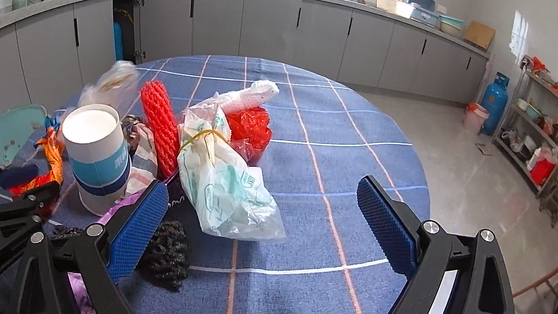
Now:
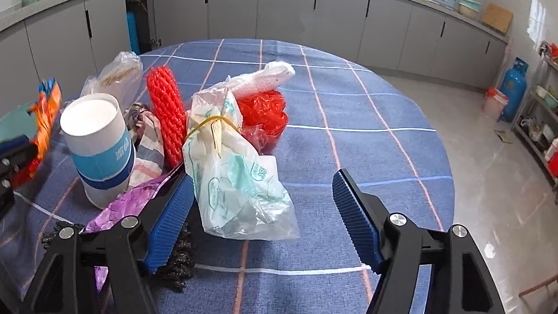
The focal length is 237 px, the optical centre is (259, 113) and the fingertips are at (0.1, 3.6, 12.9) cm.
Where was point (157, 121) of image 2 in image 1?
[151, 133]
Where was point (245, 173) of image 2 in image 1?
[237, 180]
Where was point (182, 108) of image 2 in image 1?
[174, 121]
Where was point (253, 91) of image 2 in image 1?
[240, 107]
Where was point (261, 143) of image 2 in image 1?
[247, 156]
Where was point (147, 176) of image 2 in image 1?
[143, 184]
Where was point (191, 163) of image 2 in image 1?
[186, 172]
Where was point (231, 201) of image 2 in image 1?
[225, 205]
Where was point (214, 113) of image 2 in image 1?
[206, 127]
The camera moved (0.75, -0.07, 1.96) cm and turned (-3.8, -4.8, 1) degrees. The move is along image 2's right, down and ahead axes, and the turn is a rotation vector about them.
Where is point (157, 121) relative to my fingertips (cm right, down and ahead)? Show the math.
Same point in image 1: (151, 133)
Lens distortion: too large to triangulate
Depth ≈ 22.1 cm
Right of the camera ≈ -10.2 cm
Down from the camera ≈ 0.8 cm
From the fingertips = (right, down, depth) - fingertips = (-10.2, 0.8, 22.1) - (0.1, 3.6, 12.9) = (-10.3, -2.8, 9.2) cm
Between the fingers? no
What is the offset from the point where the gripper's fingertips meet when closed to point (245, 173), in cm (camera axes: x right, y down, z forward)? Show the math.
Same point in image 1: (237, 180)
Lens distortion: small
Corrected for the turn = (237, 180) rotated by (3.8, 4.8, -1) degrees = (258, 163)
Parallax in x = 258 - 245 = 13 px
Pixels from centre = 258 - 259 = -1 px
Depth = (focal length * move right - pixels from centre * move ahead) / parallax = (237 * 0.75 - (-1) * 1.96) / 13 = (177.75 - (-1.96)) / 13 = 179.71 / 13 = 13.8 cm
Right of the camera = (x - centre x) * depth / focal length = (245 - 259) * 13.8 / 237 = -0.8 cm
Down from the camera = (y - centre y) * depth / focal length = (173 - 113) * 13.8 / 237 = 3.5 cm
From the fingertips = (right, down, depth) - fingertips = (-0.8, 3.5, 13.8) - (0.1, 3.6, 12.9) = (-0.9, -0.1, 0.9) cm
Between the fingers? maybe
